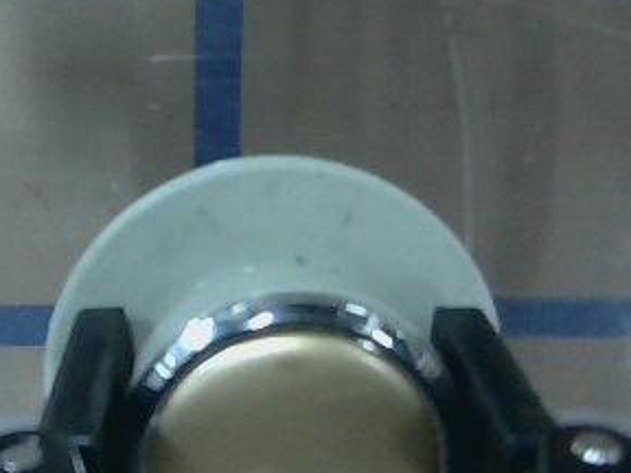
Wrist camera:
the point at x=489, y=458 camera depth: 12.0 cm
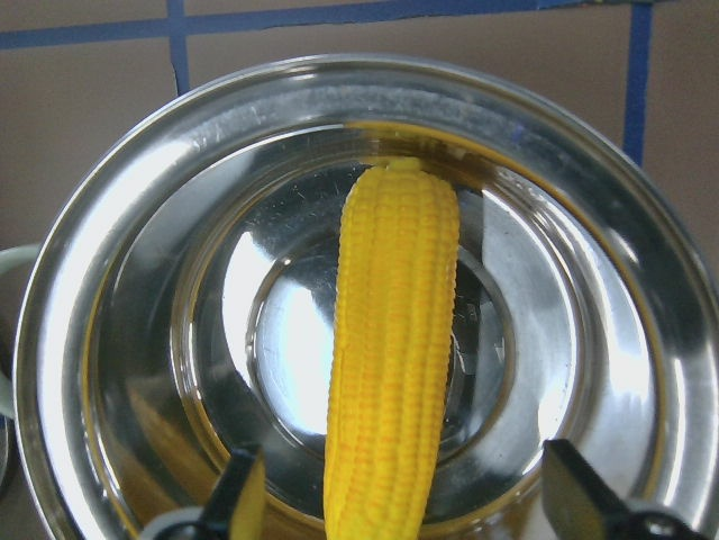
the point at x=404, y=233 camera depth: 18.7 cm
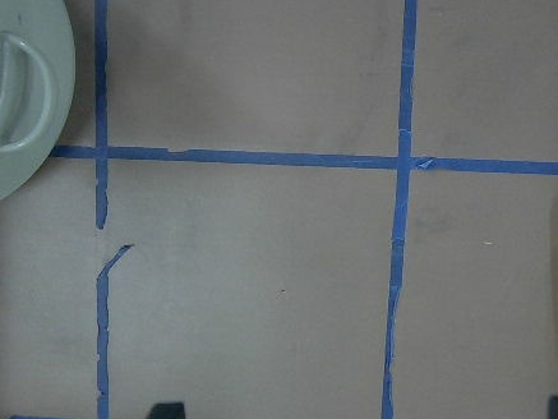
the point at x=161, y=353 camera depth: 51.0 cm
